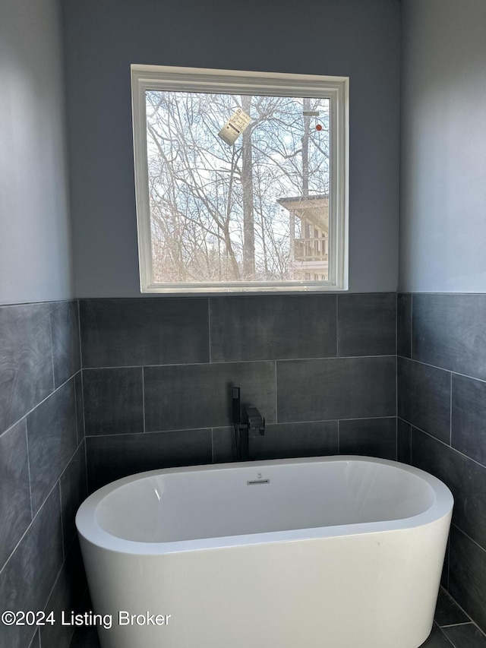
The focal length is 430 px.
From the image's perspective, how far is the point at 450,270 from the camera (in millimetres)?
2039

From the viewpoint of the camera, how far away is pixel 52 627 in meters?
1.59

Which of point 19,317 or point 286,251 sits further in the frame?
point 286,251

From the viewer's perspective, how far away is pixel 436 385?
2.17 metres

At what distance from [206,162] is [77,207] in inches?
29.3

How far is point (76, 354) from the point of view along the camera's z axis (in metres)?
2.19

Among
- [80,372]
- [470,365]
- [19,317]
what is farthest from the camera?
[80,372]

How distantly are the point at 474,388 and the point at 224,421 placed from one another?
4.17 feet

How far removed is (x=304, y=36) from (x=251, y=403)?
202 cm

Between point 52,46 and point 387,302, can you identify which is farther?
point 387,302

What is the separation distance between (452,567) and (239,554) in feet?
4.05

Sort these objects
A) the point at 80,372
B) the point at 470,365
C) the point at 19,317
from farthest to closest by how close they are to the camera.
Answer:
the point at 80,372
the point at 470,365
the point at 19,317

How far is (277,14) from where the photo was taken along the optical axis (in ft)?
7.48

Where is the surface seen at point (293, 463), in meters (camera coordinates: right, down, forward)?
(0.27, 0.74, 2.30)

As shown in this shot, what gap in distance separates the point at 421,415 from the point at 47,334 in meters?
1.90

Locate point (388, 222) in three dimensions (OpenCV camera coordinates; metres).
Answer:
(0.84, -0.59, 2.50)

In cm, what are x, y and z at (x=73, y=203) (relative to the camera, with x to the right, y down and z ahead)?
(-88, -62, 222)

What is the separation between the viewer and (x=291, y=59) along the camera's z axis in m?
2.32

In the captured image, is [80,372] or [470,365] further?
[80,372]

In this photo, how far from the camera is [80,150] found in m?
2.21

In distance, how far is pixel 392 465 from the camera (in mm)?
2205

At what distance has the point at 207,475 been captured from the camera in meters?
2.23

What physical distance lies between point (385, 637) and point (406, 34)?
2.89 meters
